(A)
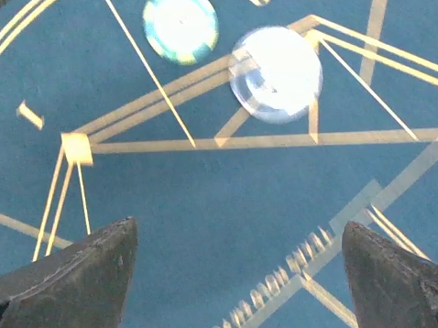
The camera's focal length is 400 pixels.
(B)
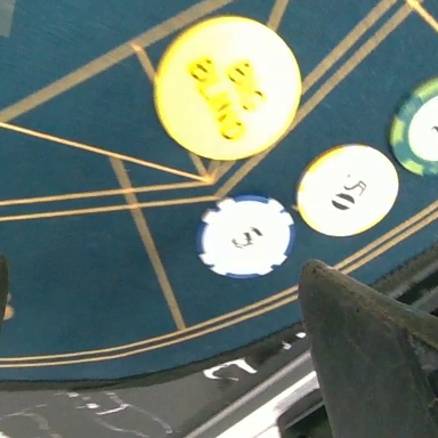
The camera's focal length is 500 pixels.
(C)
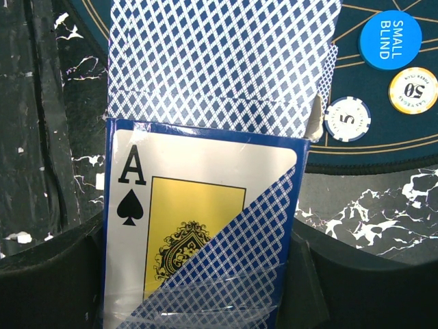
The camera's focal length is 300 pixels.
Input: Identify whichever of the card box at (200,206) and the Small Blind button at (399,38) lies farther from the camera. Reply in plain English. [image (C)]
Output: The Small Blind button, by depth.
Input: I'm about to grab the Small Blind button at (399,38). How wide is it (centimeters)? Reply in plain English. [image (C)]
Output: roughly 5.2 cm
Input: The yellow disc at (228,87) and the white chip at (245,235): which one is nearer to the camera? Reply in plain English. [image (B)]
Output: The yellow disc is closest.
